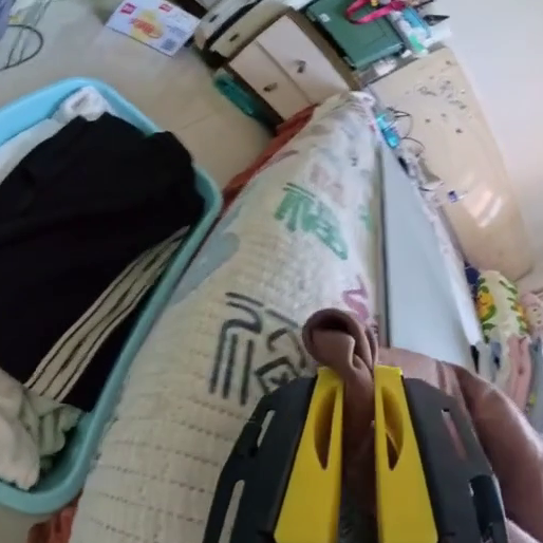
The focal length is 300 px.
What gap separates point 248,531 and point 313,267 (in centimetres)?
21.1

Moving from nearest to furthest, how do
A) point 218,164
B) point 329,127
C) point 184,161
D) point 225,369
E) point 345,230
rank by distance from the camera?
1. point 225,369
2. point 345,230
3. point 184,161
4. point 329,127
5. point 218,164

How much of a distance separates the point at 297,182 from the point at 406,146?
132.7 cm

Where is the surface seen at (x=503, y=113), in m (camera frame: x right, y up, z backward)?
(1.353, 1.176, -1.467)

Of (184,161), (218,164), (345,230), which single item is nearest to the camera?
(345,230)

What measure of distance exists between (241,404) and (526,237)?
2.685m

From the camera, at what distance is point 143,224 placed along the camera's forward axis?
398 mm

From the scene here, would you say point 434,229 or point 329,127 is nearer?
point 329,127

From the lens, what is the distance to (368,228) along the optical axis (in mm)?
435

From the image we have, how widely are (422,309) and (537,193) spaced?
2.211 meters

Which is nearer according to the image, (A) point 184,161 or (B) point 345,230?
(B) point 345,230

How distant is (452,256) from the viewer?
4.565ft

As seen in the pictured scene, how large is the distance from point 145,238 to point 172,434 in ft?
1.082

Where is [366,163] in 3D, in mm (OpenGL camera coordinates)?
(209, 270, -691)

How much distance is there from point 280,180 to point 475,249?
2.275 metres

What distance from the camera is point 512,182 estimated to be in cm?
169.0

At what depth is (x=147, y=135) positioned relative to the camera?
17.52 inches

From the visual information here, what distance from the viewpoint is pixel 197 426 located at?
12.6 centimetres

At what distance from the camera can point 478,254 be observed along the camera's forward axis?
201.1cm

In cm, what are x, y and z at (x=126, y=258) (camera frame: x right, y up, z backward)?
(-18.5, 2.6, -37.3)

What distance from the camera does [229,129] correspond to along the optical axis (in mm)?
1275

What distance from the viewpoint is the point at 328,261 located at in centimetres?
27.3

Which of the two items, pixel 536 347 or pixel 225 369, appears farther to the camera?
pixel 536 347
